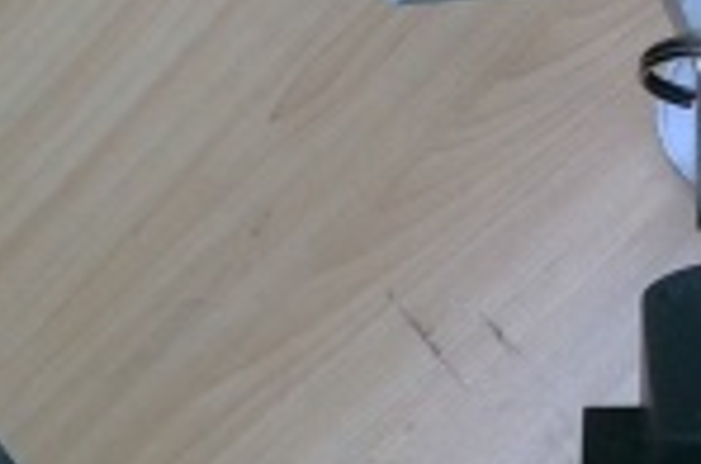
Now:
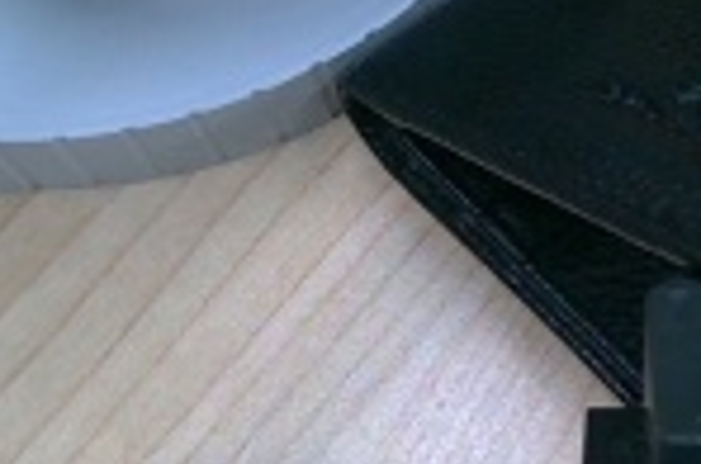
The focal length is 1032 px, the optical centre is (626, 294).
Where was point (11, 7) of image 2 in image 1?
out of view
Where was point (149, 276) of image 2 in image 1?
out of view
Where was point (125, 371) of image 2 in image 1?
out of view
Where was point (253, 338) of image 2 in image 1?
out of view
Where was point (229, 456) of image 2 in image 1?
out of view
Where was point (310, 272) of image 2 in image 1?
out of view
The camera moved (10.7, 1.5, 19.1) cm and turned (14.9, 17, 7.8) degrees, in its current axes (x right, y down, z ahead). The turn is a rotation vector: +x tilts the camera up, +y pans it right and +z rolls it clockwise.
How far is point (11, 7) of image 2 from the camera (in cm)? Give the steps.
In image 1: out of view, so can't triangulate
Depth by eye ≈ 16.3 cm
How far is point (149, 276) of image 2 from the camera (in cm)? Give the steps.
In image 1: out of view, so can't triangulate
Depth by eye ≈ 16.2 cm
